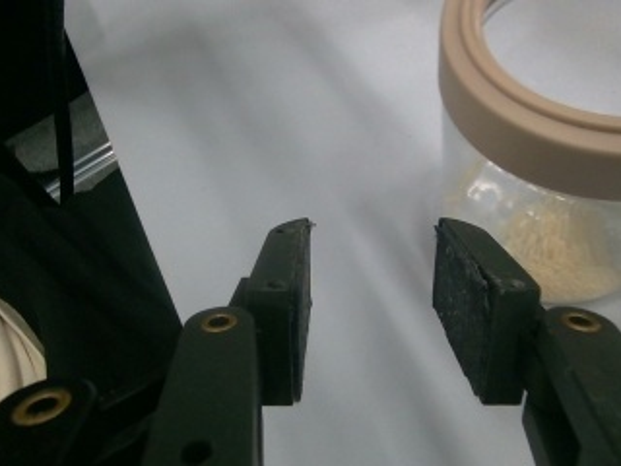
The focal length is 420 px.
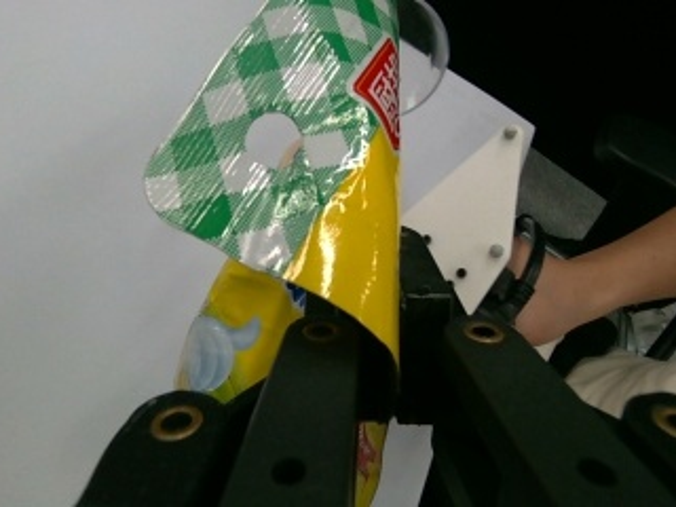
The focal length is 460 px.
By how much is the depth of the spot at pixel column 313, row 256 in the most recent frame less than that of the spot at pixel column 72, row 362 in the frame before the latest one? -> 14.2 centimeters
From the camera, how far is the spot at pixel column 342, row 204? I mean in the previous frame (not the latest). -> About 19.4 centimeters
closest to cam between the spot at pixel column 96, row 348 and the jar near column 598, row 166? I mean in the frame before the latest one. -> The jar near column 598, row 166
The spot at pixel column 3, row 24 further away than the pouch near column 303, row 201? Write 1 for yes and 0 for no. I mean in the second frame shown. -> 1
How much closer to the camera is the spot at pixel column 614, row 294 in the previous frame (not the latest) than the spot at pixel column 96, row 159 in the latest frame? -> 19.5 centimeters
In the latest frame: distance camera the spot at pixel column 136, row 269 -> About 30.8 centimeters
